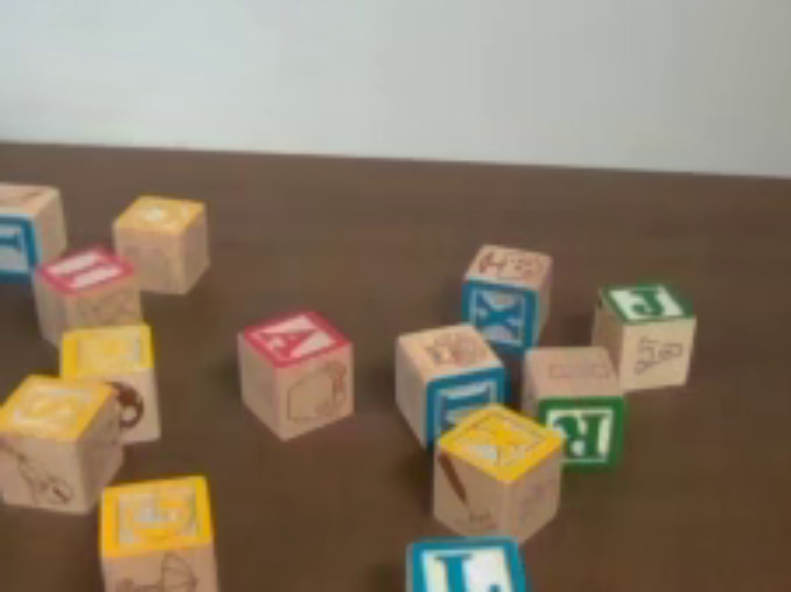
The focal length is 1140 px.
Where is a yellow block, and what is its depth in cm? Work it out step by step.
Location: (155, 509)
Edge pixels: (99, 523), (207, 510)
Apparent size = √((207 - 99)² + (523 - 510)²) = 109 px
Actual size ≈ 3.0 cm
Depth = focal length × actual size / apparent size = 1140 × 3.0 / 109 = 31.4 cm
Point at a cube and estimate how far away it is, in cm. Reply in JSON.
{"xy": [463, 572], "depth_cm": 31.0}
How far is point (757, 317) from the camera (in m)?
0.503
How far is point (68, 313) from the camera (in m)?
0.438
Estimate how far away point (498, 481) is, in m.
0.347
